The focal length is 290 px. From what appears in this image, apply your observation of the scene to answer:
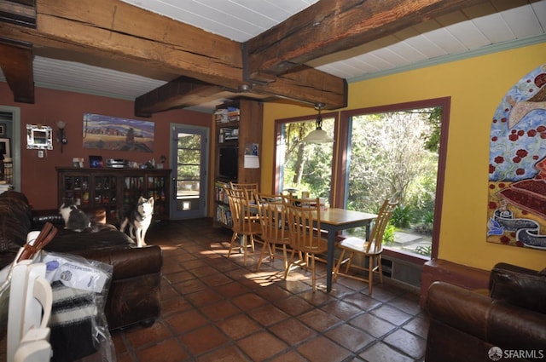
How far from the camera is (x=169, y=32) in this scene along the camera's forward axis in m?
2.14

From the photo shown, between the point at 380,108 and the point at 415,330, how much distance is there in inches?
94.1

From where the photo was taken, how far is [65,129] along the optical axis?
191 inches

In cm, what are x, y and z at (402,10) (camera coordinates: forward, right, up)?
(153, 69, 91)

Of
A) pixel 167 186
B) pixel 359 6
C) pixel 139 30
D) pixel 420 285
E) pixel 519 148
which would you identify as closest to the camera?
pixel 359 6

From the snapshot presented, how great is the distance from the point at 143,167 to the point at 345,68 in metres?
4.11

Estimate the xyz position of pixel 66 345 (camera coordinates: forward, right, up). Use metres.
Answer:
(0.99, -0.71, -0.57)

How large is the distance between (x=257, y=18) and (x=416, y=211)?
11.4 ft

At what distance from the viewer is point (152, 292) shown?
226cm

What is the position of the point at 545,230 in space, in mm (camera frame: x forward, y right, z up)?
(2393, 2285, -415)

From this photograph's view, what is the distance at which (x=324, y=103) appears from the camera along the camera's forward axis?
3529 mm

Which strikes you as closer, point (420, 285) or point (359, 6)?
point (359, 6)

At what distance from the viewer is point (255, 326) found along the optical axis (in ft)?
7.70

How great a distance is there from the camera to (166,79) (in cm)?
399

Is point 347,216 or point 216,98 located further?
point 216,98

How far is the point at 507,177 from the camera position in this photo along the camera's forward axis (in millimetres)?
2559

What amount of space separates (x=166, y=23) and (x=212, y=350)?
7.92 feet

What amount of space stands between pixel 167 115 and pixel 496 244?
5701 millimetres

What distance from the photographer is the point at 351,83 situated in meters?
3.74

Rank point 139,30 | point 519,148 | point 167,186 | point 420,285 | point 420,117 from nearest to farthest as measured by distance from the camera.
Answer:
point 139,30, point 519,148, point 420,285, point 420,117, point 167,186

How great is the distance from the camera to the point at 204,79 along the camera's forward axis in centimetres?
250

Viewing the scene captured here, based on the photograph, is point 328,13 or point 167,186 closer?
point 328,13

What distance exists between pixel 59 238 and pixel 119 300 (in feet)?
4.68
